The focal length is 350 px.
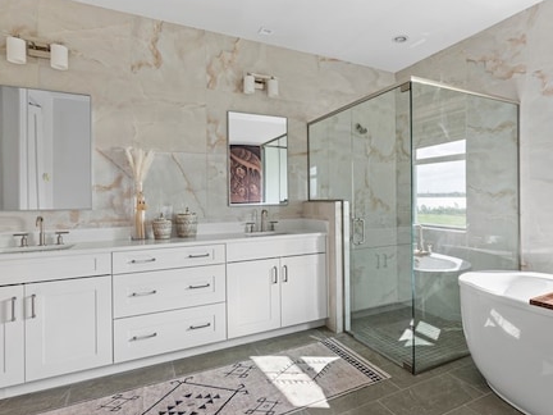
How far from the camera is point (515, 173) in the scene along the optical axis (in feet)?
8.98

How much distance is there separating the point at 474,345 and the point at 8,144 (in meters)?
3.54

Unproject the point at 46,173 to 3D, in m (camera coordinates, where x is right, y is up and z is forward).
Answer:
(-1.72, 0.27, 2.97)

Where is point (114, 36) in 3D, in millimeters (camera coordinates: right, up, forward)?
(-1319, 1432, 3134)

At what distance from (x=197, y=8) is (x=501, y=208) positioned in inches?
120

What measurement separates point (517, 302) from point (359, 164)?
1762 mm

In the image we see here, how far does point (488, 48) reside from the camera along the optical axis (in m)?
2.97

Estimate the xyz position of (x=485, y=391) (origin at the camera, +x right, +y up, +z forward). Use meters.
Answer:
(1.31, -1.15, 2.04)

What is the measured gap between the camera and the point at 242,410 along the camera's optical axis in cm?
210

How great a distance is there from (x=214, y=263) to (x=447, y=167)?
1981 mm

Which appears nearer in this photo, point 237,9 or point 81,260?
point 81,260

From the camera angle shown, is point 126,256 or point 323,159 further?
point 323,159

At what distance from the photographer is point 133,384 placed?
8.20ft

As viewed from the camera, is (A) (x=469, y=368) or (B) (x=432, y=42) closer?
(A) (x=469, y=368)

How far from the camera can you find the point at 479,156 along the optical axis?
8.84 ft

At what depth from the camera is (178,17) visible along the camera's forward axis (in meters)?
3.19

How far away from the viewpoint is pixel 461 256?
8.92 ft

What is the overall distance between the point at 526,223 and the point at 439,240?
822 mm

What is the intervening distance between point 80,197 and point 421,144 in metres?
2.69

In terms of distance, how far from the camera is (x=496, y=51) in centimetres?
290

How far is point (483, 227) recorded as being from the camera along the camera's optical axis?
2724 mm
